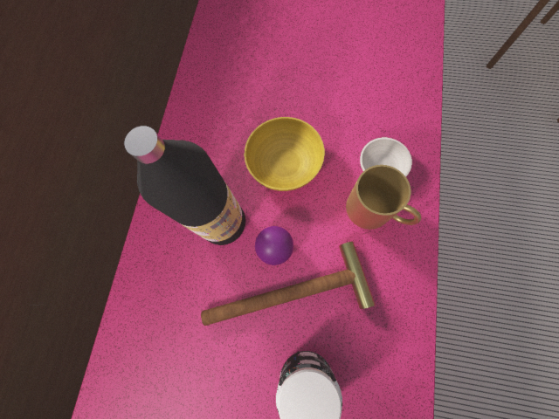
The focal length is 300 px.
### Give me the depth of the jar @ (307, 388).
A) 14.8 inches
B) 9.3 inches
A) 14.8 inches

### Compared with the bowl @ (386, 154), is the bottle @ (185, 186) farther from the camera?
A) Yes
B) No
B) No

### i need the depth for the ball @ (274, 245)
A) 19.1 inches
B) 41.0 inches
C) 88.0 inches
A) 19.1 inches

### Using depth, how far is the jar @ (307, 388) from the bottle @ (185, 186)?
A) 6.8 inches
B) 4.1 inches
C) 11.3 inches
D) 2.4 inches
C) 11.3 inches

